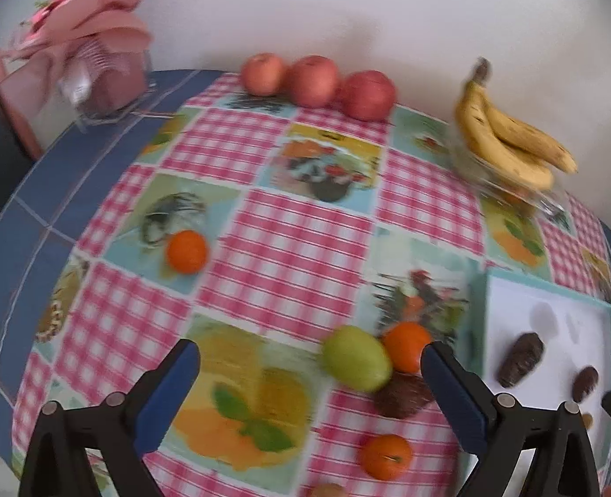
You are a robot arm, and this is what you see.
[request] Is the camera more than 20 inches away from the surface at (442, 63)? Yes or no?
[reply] No
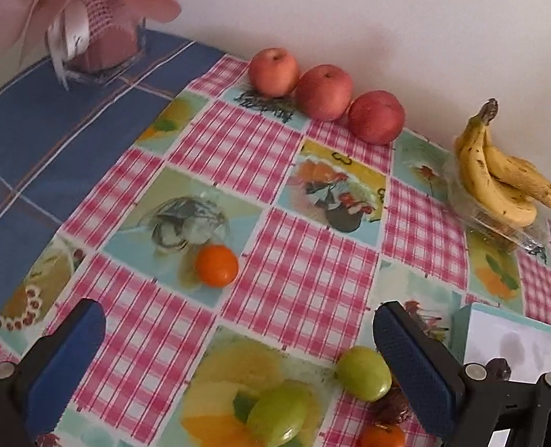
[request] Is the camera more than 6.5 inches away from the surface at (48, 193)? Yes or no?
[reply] Yes
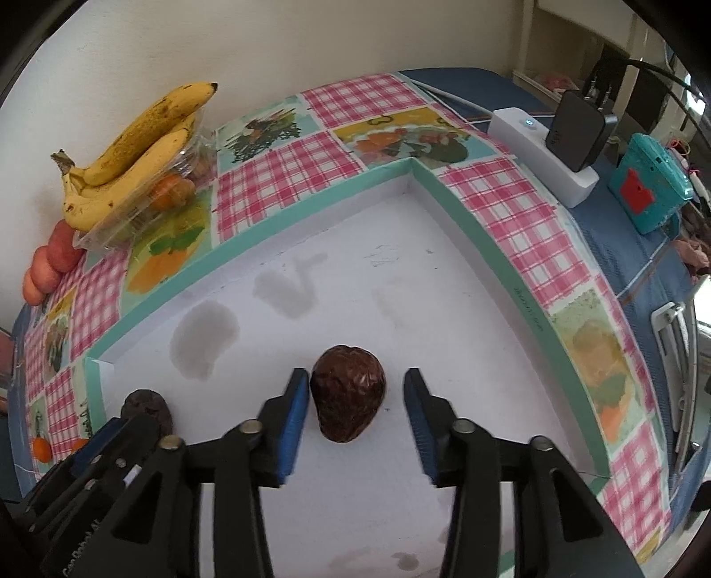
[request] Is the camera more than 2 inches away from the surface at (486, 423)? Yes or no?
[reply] Yes
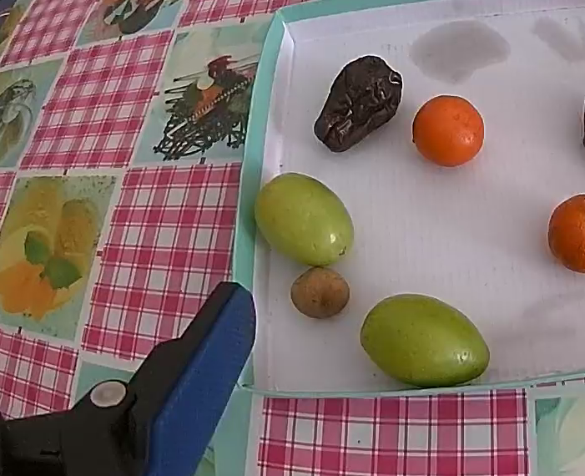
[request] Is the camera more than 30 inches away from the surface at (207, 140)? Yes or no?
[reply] No
